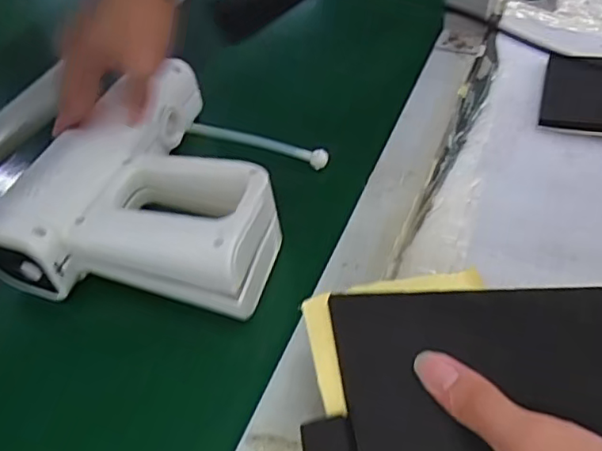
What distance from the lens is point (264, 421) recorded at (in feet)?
1.034

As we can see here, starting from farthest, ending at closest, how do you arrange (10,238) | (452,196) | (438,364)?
(452,196), (10,238), (438,364)

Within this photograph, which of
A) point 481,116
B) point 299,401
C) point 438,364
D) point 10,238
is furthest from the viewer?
point 481,116

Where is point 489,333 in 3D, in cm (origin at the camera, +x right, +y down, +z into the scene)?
(10.2, 5.9, 31.5)

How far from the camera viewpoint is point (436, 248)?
14.82 inches

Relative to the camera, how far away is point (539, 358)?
0.306m

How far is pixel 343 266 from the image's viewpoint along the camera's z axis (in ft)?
1.241

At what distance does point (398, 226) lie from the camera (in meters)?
0.395

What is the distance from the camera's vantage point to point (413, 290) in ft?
1.001

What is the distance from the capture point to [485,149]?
0.430 meters

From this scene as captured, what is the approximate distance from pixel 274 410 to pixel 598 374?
0.171m

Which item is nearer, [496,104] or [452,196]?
[452,196]

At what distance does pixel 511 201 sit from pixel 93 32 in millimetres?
292

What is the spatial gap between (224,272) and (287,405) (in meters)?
0.079

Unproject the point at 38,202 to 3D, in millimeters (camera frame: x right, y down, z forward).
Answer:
(-162, -14, 374)

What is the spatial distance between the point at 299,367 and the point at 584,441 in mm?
151

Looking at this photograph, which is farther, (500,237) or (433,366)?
(500,237)

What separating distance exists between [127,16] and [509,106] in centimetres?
29.0

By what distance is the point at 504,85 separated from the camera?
0.477 meters

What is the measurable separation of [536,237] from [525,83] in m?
0.159

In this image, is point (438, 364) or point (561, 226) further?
point (561, 226)

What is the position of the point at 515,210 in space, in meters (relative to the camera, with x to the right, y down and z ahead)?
(0.146, -0.010, 0.395)

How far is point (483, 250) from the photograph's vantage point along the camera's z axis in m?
0.375
